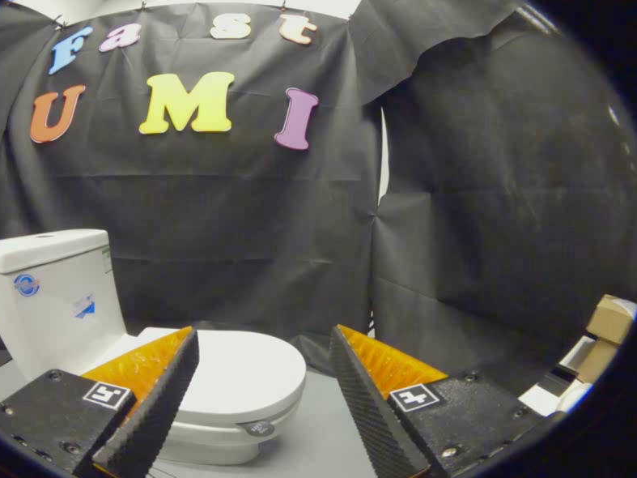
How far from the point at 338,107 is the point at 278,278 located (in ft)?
3.094

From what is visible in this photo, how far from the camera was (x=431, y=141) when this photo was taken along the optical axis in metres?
0.694

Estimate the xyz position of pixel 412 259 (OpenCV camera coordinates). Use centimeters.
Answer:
(32.3, 8.1, 84.7)

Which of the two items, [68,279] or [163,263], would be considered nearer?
[68,279]

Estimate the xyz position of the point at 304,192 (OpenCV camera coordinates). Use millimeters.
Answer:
(-56, -230, 1112)

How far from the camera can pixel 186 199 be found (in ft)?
3.153

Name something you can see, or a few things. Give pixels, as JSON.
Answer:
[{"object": "grey floor", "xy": [324, 437]}, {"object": "toilet lid", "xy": [243, 376]}, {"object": "tank", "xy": [49, 299]}]

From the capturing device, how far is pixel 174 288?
3.444ft

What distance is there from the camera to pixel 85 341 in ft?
1.155

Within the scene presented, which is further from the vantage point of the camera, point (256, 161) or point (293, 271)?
point (293, 271)

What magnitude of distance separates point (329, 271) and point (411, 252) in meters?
0.431

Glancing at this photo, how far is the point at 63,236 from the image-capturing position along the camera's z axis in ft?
1.116

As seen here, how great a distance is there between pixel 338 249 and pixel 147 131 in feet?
3.305

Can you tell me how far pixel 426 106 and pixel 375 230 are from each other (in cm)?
59.6

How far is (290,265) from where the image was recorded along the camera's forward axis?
117.4 cm

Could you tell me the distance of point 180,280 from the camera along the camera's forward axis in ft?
3.441

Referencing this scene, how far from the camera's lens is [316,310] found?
47.41 inches

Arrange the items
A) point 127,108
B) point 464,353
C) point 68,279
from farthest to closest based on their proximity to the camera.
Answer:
point 127,108 > point 464,353 > point 68,279
